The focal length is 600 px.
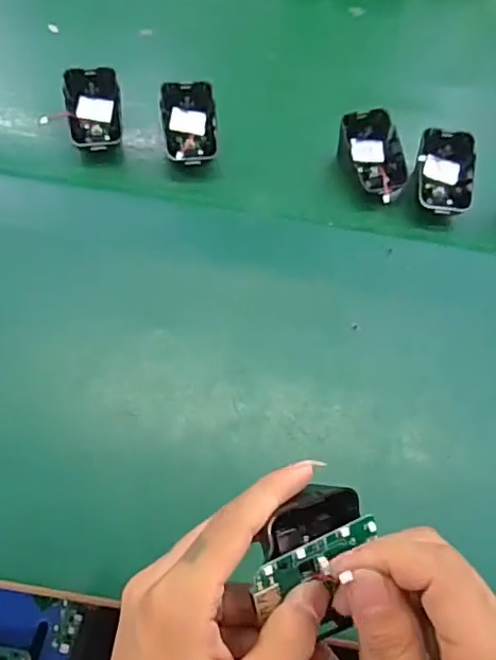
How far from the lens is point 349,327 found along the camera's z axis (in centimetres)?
44.2

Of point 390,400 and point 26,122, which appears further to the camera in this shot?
point 26,122

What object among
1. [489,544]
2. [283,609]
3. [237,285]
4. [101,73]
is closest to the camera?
[283,609]

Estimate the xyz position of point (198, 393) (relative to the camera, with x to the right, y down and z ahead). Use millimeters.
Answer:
(-34, 44, 405)

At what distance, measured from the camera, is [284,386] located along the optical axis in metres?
0.413

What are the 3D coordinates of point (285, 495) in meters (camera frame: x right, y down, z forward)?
(0.015, 0.069, 0.245)

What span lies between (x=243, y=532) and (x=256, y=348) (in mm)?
206

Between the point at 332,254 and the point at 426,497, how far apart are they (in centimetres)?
19.6

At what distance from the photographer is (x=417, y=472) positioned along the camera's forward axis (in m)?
0.393

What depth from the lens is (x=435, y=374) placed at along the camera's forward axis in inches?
16.49

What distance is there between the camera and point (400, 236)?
0.487 metres

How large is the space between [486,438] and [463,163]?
0.765 feet

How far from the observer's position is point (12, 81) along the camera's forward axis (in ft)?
1.813

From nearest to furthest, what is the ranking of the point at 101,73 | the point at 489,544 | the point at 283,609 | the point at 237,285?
the point at 283,609, the point at 489,544, the point at 237,285, the point at 101,73

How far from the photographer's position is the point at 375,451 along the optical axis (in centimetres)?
39.8

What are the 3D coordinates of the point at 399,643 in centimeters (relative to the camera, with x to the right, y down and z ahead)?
(5.6, 11.6, 21.5)

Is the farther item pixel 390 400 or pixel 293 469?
pixel 390 400

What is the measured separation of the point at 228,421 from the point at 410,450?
12.2 cm

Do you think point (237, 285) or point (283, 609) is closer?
point (283, 609)

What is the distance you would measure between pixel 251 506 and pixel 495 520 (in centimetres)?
22.4

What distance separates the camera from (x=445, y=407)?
40.8 cm

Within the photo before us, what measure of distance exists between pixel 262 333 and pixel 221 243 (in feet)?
0.280

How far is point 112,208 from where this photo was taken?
48.3cm
